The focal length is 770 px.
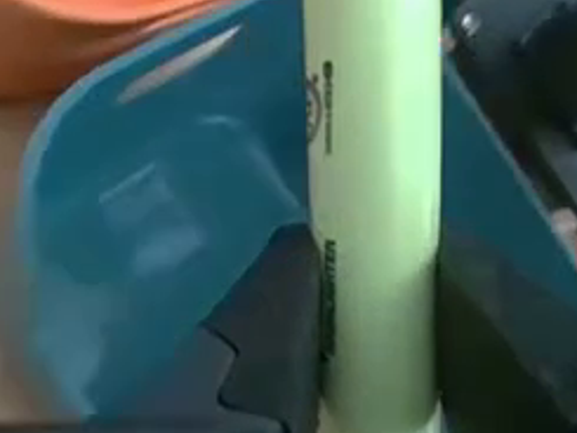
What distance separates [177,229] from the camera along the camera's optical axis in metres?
0.253

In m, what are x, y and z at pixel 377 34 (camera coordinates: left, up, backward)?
(-0.011, 0.022, -0.091)

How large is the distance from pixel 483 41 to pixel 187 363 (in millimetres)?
319

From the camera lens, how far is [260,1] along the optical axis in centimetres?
19.6

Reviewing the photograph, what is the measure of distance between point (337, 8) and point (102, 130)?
0.433 feet

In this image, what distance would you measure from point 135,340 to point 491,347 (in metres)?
0.175

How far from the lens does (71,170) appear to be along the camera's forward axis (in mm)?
223

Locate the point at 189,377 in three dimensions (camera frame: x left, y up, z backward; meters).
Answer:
(0.008, -0.013, -0.065)

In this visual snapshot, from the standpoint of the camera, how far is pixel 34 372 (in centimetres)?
22.9

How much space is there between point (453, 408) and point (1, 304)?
175 mm

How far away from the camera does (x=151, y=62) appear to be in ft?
0.582

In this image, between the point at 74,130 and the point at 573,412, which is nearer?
the point at 573,412

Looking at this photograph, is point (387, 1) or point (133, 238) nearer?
point (387, 1)

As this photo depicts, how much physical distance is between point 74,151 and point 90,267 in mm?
39

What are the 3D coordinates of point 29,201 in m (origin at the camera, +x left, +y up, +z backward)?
(0.048, 0.003, -0.143)

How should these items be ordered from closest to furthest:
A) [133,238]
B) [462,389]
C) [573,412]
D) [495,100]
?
[573,412]
[462,389]
[133,238]
[495,100]

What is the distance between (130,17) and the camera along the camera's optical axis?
0.551 feet

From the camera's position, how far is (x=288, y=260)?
9.0cm

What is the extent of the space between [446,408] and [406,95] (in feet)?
0.122

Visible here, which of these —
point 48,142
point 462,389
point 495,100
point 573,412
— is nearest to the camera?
point 573,412

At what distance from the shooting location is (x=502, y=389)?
0.238ft

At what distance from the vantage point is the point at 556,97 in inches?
14.31

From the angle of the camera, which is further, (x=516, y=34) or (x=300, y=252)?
(x=516, y=34)
